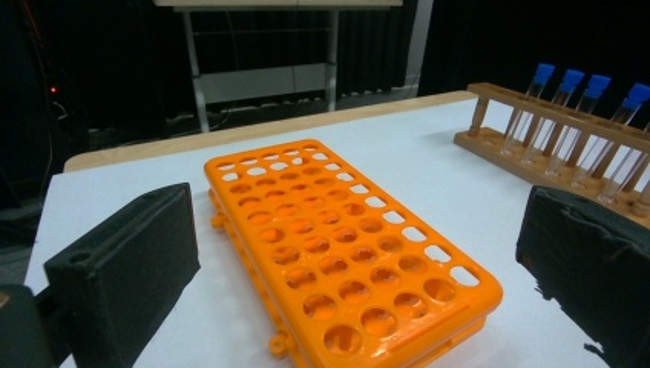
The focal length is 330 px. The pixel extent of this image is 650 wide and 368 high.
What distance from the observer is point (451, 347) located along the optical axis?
203 mm

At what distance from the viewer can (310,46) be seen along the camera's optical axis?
7.071 ft

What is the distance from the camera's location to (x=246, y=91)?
1808mm

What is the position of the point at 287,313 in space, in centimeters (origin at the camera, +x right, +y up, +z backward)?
(-2.0, -6.9, -17.9)

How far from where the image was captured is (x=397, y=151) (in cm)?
45.8

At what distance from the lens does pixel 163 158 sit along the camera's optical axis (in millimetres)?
419

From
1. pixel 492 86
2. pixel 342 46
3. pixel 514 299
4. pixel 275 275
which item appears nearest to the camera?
pixel 275 275

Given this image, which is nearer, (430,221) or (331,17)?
(430,221)

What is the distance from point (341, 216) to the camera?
250mm

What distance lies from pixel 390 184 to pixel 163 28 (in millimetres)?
1933

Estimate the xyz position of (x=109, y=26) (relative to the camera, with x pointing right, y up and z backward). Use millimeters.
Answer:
(-926, 679, -1418)

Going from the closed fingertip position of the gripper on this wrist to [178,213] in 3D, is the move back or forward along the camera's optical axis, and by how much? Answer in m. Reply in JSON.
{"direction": "back", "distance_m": 0.034}

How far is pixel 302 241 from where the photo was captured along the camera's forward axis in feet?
0.74

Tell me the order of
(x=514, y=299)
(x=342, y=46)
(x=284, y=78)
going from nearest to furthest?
(x=514, y=299) → (x=284, y=78) → (x=342, y=46)

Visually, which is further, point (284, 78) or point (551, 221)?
point (284, 78)

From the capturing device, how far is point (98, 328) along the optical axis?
0.06 metres

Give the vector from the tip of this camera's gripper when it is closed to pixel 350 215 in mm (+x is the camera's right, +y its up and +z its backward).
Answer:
(9, -16, -138)

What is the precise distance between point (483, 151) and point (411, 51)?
256.2cm

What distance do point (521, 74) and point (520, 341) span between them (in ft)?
3.92

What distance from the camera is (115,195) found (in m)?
0.35

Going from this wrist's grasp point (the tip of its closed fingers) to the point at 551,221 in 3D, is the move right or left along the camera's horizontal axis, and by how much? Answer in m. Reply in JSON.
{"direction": "right", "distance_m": 0.043}

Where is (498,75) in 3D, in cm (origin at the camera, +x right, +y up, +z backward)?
(65.4, 41.0, -124.6)

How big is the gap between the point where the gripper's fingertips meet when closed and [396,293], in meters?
0.10

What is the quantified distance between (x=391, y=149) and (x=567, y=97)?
0.21 m

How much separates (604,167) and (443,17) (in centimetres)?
133.6

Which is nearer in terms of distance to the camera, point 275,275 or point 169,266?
point 169,266

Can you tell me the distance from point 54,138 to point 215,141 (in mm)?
1096
